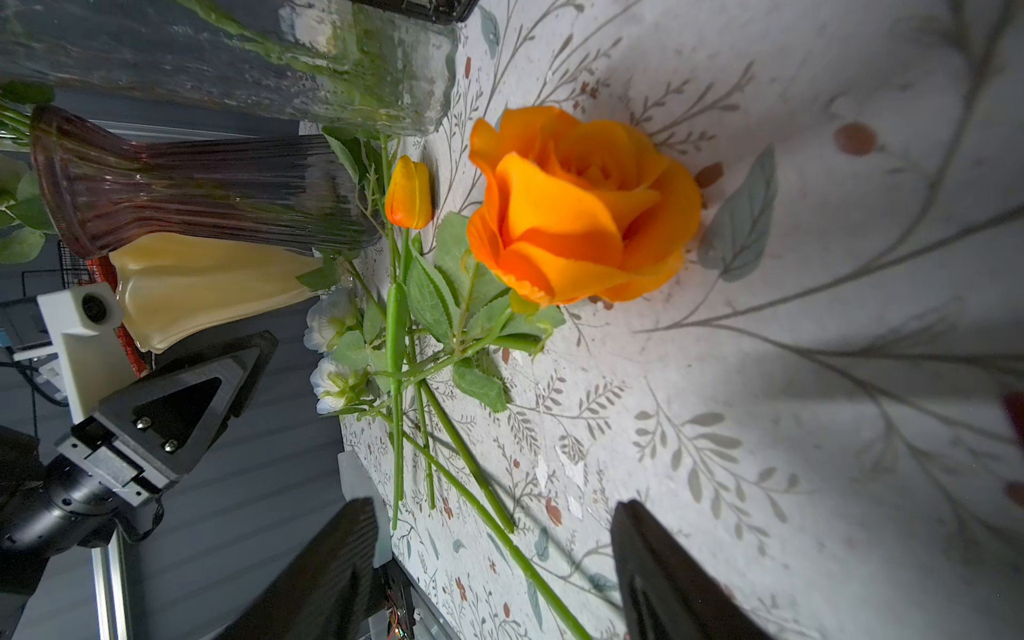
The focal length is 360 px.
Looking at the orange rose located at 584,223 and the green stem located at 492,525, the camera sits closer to the orange rose.
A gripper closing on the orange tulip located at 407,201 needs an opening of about 2.8 cm.
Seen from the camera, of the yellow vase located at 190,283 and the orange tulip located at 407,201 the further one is the yellow vase.
